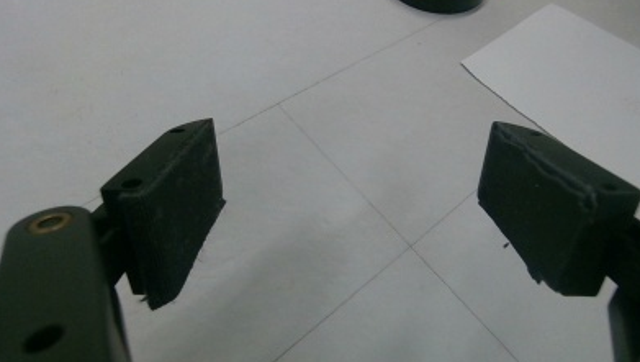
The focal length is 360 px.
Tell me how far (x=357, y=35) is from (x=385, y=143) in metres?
0.08

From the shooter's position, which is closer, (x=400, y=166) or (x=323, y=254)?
(x=323, y=254)

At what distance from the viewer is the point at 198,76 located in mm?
178

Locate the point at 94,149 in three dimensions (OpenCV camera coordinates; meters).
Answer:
(-0.096, -0.013, 0.151)

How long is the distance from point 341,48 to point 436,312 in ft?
0.47

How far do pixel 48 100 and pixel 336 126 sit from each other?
134mm

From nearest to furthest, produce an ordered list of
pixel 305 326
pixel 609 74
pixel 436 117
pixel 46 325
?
pixel 46 325, pixel 305 326, pixel 436 117, pixel 609 74

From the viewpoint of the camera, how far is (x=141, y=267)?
71 millimetres

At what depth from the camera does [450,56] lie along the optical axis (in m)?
0.20

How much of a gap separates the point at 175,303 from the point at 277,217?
46mm

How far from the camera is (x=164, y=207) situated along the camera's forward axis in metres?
0.07

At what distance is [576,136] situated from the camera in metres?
0.17

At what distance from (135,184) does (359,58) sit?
0.496 ft

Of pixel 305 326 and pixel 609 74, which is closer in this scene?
pixel 305 326

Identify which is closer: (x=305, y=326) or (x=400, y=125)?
(x=305, y=326)

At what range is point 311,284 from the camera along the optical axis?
0.13m

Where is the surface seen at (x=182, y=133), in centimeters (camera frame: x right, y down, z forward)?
(-3.5, -1.2, 9.0)

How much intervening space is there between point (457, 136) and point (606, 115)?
3.35 inches

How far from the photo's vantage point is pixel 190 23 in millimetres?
200

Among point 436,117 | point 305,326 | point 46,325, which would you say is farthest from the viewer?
point 436,117

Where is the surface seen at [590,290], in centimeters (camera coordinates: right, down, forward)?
(5.7, 2.3, 7.4)

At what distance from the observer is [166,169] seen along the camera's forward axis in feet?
0.25

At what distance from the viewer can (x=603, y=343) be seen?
4.80 inches
